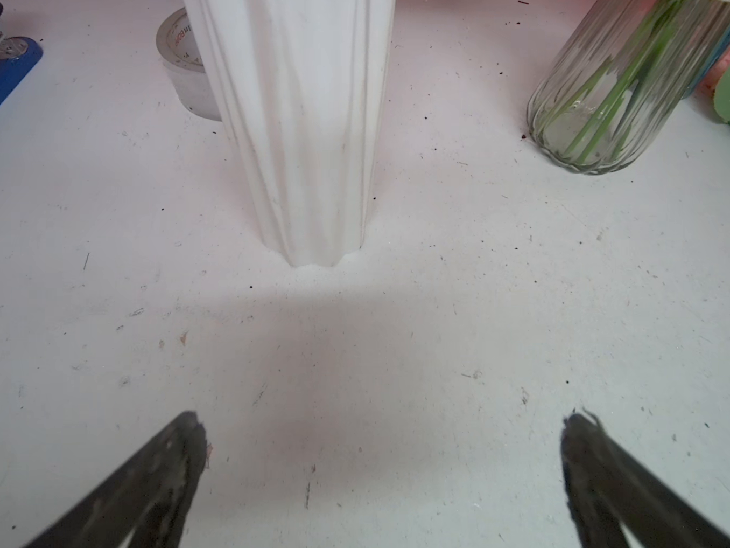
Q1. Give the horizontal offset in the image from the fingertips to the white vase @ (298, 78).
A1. 0.027m left

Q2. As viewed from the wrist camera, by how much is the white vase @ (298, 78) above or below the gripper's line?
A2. 0.075m up

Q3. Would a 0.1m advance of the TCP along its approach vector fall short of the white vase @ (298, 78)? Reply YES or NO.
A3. NO

